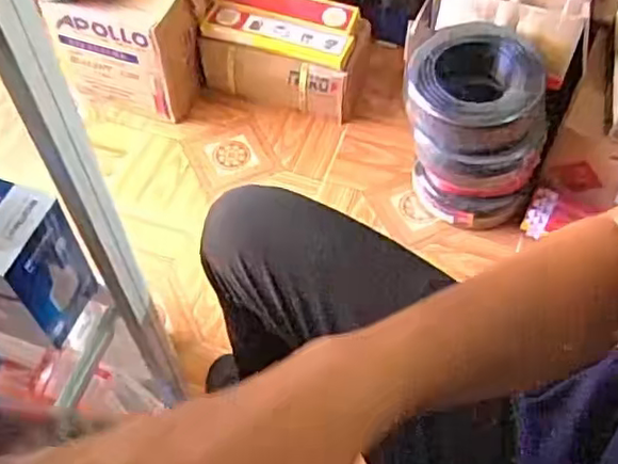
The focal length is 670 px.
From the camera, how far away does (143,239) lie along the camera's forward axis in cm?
125.3

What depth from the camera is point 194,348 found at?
3.815 ft

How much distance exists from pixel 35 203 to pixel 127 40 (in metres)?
0.801

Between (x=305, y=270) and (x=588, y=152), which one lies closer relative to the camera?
(x=305, y=270)

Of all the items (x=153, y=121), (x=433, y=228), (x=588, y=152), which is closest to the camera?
(x=588, y=152)

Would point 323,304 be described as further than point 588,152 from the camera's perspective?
No

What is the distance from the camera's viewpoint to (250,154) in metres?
1.388

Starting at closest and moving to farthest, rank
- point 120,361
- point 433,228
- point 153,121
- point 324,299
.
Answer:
point 324,299 → point 120,361 → point 433,228 → point 153,121

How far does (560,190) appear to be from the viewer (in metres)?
1.217

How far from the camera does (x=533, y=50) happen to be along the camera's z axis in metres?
1.111

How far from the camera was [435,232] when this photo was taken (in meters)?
1.283

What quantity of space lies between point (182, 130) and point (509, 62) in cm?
67.8

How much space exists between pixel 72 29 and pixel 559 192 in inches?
38.46

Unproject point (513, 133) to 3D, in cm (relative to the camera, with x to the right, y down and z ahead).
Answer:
(32.8, -15.8, 107.0)

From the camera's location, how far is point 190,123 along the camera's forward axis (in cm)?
141.7

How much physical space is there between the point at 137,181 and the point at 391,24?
2.118 ft

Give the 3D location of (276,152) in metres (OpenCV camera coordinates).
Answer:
(-0.067, -0.167, 1.404)

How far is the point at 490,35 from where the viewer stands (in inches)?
43.91

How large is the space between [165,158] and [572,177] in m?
0.800

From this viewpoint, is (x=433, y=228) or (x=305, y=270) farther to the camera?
(x=433, y=228)

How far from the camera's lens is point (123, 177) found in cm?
137.2

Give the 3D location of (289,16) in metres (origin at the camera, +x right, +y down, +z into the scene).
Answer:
(-0.040, -0.439, 1.370)

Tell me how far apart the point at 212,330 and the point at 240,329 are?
525 mm
